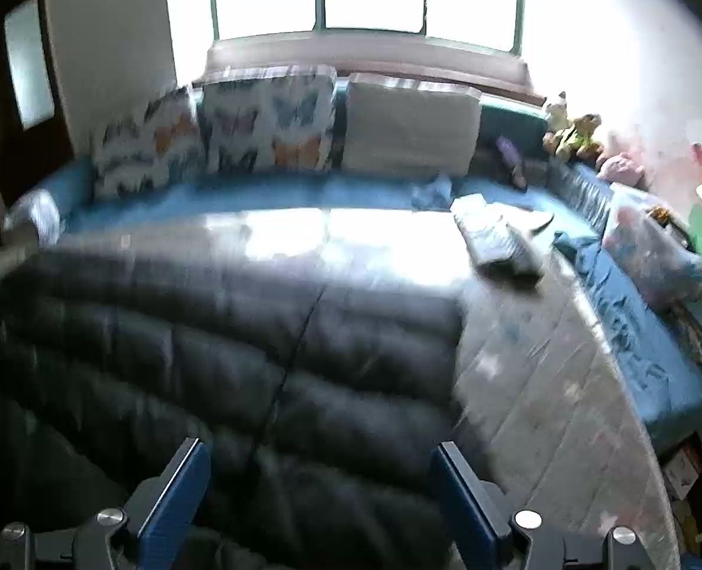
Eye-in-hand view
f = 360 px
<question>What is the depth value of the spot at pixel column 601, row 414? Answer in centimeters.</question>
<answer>Depth: 22.7 centimeters.</answer>
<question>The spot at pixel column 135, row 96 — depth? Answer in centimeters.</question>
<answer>Looks like 139.3 centimeters.</answer>
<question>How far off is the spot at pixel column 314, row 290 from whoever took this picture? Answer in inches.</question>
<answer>Around 8.4 inches.</answer>
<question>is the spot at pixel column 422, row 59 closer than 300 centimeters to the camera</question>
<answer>Yes</answer>
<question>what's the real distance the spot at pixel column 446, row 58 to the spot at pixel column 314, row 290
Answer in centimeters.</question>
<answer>Best guess: 216.3 centimeters.</answer>
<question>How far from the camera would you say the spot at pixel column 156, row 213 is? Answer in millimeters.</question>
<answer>The spot at pixel column 156, row 213 sits about 1154 millimeters away.</answer>
